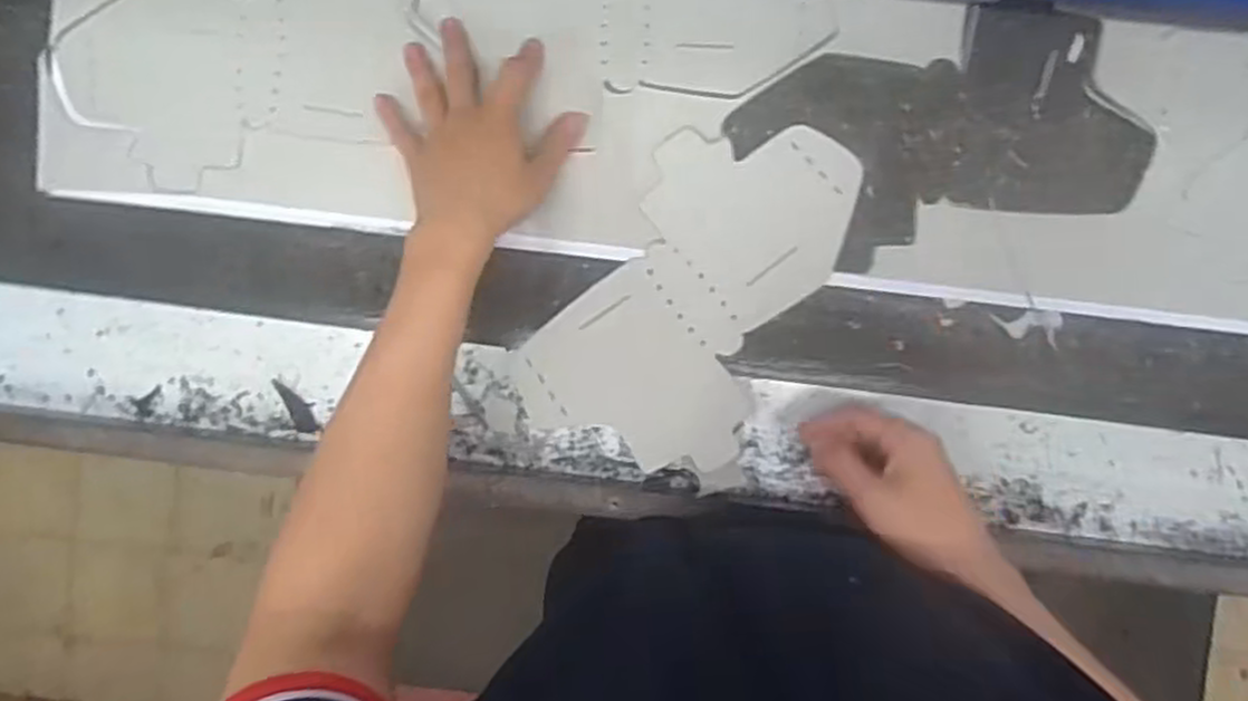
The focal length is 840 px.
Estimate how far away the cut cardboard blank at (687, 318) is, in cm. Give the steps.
Edges: (816, 130), (641, 470)
Real size ≈ 28.1 cm
Size in pixels = √((816 − 641)² + (470 − 130)²) = 382 px
Distance from the camera = focal length × real size / size in pixels = 840 × 28.1 / 382 = 61.8 cm
